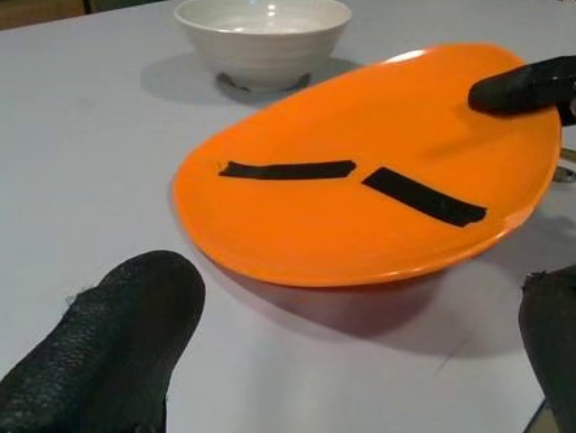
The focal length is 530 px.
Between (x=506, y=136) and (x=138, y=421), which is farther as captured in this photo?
(x=506, y=136)

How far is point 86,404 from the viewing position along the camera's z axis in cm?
6.0

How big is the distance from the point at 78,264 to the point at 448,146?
0.702 ft

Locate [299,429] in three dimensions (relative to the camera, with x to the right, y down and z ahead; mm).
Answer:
(4, 83, 202)

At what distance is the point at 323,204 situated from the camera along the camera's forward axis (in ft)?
0.987

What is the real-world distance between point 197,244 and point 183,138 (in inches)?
5.95

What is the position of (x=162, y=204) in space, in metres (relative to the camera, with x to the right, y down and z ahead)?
(-0.076, -0.007, 0.327)

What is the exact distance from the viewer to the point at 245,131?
372mm

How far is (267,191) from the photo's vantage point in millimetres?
323

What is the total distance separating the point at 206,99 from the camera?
0.464m

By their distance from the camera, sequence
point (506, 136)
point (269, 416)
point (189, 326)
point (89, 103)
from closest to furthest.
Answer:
point (189, 326) → point (269, 416) → point (506, 136) → point (89, 103)

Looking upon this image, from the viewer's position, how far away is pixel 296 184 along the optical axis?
0.324 metres

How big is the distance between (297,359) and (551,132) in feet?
0.549

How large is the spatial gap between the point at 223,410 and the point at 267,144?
20.1 centimetres

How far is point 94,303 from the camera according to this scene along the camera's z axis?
75 millimetres

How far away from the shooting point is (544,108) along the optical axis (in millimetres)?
278

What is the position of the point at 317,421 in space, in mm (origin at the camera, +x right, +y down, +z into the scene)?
(12, 81, 205)

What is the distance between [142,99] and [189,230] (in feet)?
0.722

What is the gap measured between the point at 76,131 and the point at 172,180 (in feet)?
0.375

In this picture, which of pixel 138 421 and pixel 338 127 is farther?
pixel 338 127

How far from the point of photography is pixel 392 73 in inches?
14.93

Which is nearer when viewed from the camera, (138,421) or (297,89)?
(138,421)

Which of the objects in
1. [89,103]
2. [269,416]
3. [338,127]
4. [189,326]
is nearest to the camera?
[189,326]
